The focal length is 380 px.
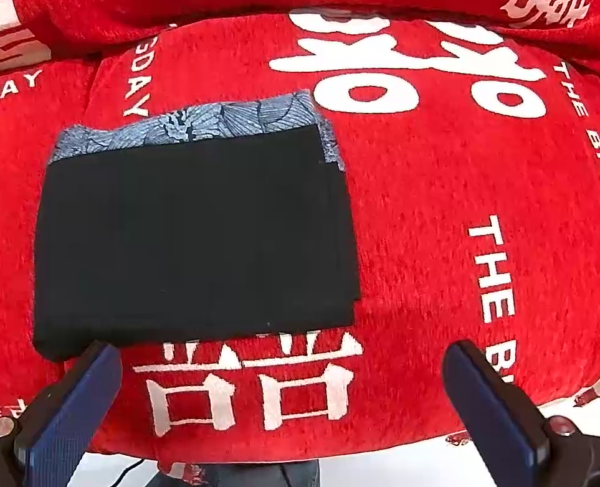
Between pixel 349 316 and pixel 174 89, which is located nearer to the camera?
pixel 349 316

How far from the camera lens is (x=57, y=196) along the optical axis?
0.959 ft

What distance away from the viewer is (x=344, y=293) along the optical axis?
0.280 m

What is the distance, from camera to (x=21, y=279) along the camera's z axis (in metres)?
0.345

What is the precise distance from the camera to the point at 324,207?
0.971 feet

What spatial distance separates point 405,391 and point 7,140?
55.9 centimetres

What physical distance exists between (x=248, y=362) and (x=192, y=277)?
105mm

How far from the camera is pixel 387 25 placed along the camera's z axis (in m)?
0.447

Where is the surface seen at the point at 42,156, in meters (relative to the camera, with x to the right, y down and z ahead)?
(-0.316, -0.106, 0.388)

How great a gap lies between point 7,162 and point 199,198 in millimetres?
305

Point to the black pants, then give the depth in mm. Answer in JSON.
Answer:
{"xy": [197, 240], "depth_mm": 287}

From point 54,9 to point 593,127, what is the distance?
75.4 cm

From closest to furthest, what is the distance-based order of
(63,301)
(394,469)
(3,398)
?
1. (63,301)
2. (3,398)
3. (394,469)

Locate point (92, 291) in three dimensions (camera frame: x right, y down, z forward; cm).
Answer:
(-16.7, 4.0, 27.8)

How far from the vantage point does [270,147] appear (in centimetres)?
30.2

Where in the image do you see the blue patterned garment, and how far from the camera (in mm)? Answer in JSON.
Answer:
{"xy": [191, 125], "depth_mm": 311}

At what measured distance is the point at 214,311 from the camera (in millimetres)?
276

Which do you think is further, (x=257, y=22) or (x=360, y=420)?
(x=257, y=22)

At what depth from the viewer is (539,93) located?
433 mm
